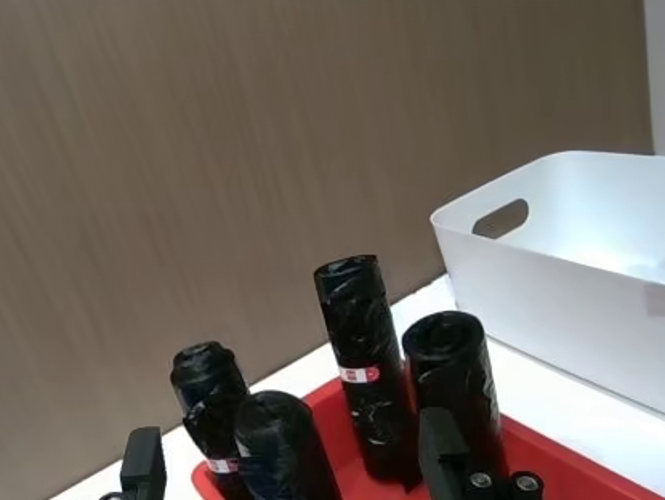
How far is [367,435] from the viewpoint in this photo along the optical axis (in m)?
0.449

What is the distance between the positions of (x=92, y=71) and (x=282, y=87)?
0.177 meters

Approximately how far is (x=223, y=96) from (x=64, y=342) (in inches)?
10.09

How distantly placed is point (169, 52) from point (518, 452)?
1.324 feet

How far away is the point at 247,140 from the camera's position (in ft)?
1.900

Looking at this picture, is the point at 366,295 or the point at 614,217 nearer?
the point at 366,295

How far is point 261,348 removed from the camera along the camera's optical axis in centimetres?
63.6

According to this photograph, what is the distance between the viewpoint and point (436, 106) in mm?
693

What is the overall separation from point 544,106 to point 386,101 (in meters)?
0.234

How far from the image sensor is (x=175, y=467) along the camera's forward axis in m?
0.547

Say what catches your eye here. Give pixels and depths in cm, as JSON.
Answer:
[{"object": "white box", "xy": [616, 290], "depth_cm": 44.3}]

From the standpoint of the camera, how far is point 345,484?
1.556ft

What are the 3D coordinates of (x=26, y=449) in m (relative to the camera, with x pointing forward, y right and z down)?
(0.524, -0.265, 0.173)

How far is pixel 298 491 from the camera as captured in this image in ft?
0.996

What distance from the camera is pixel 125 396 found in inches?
22.24

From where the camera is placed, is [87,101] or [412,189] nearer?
[87,101]

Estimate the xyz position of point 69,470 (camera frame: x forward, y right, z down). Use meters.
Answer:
(0.550, -0.237, 0.199)

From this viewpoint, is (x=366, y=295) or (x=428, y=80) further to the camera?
(x=428, y=80)
